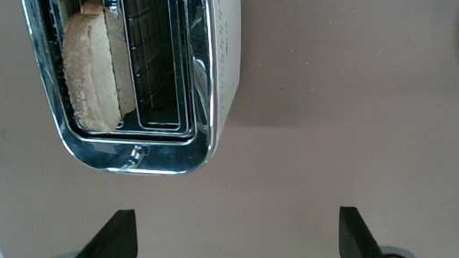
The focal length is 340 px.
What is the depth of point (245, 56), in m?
0.469
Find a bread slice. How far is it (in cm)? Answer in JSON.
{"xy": [97, 75], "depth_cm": 25.4}
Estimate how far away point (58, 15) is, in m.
0.272
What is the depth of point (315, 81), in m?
0.476
